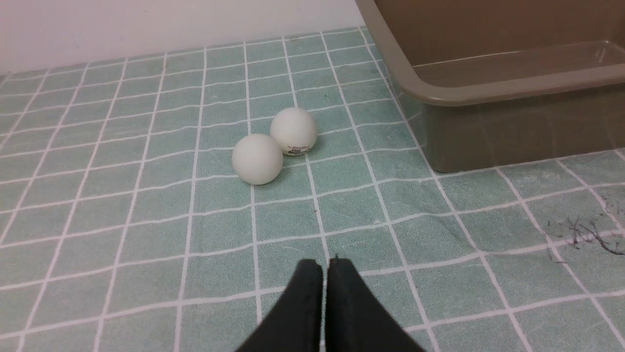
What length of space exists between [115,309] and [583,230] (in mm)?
301

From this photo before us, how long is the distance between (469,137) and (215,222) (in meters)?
0.189

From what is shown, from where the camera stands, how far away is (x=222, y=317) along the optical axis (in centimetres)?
26.3

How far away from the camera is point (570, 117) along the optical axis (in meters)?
0.298

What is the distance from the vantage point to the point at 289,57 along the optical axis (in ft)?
1.661

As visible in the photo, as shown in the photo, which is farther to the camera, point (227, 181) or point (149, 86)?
point (149, 86)

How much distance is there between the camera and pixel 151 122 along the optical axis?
429 millimetres

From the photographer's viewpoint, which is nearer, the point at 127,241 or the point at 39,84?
the point at 127,241

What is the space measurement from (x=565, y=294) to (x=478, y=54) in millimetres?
288

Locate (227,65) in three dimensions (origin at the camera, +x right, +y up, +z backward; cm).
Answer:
(-10.0, 13.3, -50.4)

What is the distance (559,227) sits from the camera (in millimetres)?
291

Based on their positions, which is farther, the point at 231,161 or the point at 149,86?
the point at 149,86

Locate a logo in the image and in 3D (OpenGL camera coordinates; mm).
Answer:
[296,150], at (-15, 25, -358)

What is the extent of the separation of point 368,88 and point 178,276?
0.263m

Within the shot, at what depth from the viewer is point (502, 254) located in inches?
11.00

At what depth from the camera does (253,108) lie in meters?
0.432

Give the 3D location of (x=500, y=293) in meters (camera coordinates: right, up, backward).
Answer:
(0.109, -0.066, -0.259)

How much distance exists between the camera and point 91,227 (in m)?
0.328
